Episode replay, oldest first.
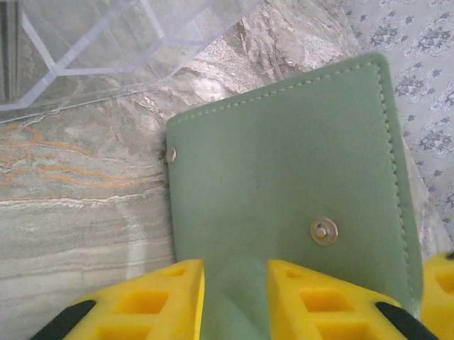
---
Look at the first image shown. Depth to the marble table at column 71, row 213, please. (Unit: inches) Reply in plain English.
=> The marble table at column 71, row 213 lies at roughly 3.1 inches from the camera.
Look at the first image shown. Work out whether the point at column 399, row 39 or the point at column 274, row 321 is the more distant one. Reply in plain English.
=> Between the point at column 399, row 39 and the point at column 274, row 321, the object deeper in the scene is the point at column 399, row 39.
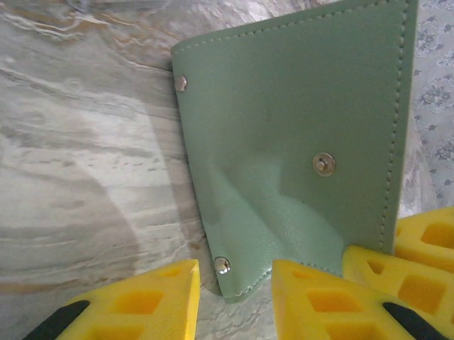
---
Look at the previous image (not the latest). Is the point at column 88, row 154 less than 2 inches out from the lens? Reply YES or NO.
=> NO
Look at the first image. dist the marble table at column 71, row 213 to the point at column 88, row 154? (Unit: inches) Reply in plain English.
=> The marble table at column 71, row 213 and the point at column 88, row 154 are 0.8 inches apart.
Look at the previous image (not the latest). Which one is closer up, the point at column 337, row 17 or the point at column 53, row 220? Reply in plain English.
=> Checking the point at column 337, row 17 against the point at column 53, row 220, the one with less depth is the point at column 53, row 220.
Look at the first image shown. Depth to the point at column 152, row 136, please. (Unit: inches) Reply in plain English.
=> In camera coordinates, the point at column 152, row 136 has a depth of 4.2 inches.
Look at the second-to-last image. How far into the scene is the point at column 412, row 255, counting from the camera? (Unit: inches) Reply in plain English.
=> The point at column 412, row 255 is at a depth of 2.7 inches.
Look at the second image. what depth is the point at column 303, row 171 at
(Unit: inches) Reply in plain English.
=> The z-distance from the camera to the point at column 303, row 171 is 3.7 inches.
